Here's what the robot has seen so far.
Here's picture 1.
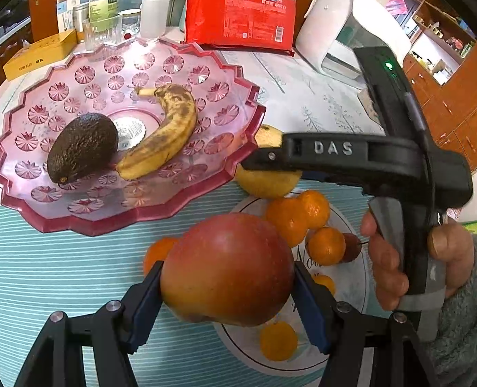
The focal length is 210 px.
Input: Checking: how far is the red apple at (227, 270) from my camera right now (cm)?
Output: I'd estimate 7.7 centimetres.
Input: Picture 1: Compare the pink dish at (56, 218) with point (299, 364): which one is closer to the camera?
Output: The pink dish at (56, 218), I think.
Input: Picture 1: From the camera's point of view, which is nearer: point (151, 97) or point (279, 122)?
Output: Closer: point (151, 97)
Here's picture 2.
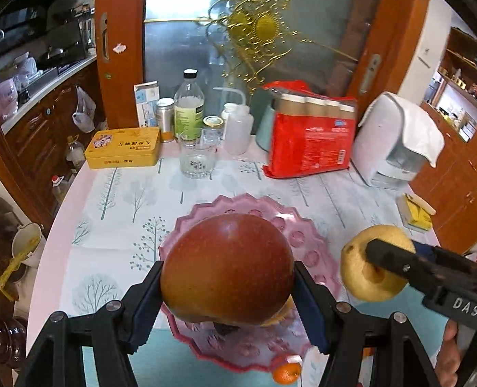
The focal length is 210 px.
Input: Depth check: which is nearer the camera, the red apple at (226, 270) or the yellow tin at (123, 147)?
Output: I'd say the red apple.
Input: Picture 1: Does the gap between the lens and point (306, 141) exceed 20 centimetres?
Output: No.
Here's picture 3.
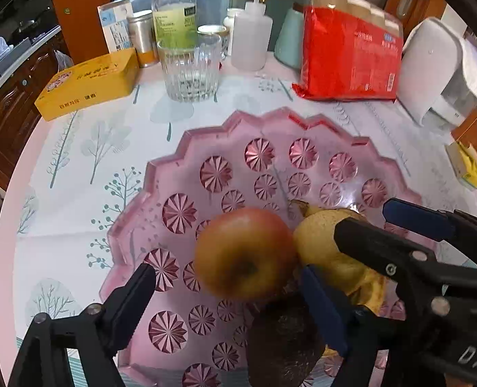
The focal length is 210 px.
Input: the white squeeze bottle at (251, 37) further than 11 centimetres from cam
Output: Yes.
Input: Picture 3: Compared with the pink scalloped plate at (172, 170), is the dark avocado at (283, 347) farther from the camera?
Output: No.
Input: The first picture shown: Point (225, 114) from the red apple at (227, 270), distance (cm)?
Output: Roughly 17.1 centimetres.
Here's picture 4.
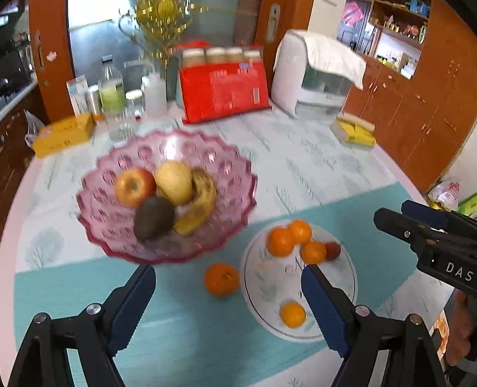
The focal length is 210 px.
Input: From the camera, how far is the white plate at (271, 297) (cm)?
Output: It's roughly 26.8 centimetres from the lens.
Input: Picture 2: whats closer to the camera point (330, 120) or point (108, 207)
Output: It's point (108, 207).
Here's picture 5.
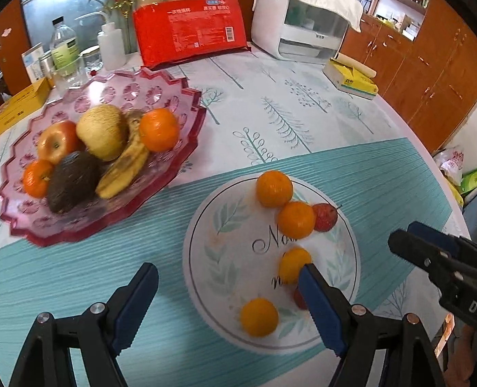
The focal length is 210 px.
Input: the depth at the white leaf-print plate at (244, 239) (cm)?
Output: That's 21.3 centimetres.
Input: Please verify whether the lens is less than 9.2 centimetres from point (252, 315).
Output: No.
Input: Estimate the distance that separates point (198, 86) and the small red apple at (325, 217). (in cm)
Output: approx 32.0 centimetres
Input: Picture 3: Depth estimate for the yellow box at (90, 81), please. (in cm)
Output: Its depth is about 22.6 centimetres.
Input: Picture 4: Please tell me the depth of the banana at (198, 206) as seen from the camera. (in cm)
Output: About 30.4 centimetres from the camera.
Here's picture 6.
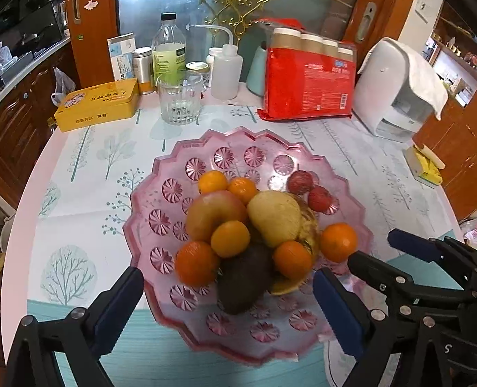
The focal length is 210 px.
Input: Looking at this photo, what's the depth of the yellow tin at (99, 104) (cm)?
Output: Approximately 32.2 centimetres.
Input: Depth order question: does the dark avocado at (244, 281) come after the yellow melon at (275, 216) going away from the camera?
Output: No.
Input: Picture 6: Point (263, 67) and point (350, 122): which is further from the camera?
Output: Point (350, 122) lies farther out.
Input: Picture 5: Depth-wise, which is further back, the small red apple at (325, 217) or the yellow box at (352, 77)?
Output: Farther: the yellow box
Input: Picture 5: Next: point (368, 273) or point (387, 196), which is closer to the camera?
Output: Point (368, 273) is closer to the camera.
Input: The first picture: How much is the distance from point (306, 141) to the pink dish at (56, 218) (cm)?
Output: Looks like 15.4 centimetres.
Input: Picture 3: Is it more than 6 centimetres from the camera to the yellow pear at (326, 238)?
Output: Yes.
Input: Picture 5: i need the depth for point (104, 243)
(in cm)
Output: That's 18.5 centimetres.
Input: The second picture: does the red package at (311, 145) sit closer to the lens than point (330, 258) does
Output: No.
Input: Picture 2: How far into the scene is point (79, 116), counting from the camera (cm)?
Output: 115.9 centimetres or so.
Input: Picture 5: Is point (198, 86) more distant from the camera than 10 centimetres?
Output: Yes.
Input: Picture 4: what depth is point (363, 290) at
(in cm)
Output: It's about 28.7 centimetres away.
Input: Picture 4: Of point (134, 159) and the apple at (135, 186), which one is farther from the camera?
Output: Probably point (134, 159).
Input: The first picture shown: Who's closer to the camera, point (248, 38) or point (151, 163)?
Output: Point (151, 163) is in front.
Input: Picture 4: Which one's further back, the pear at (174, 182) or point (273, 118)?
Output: That would be point (273, 118).
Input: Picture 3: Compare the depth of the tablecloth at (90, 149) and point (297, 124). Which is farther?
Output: The tablecloth at (90, 149) is deeper.
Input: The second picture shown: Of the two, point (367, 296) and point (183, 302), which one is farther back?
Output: Point (367, 296) is more distant.
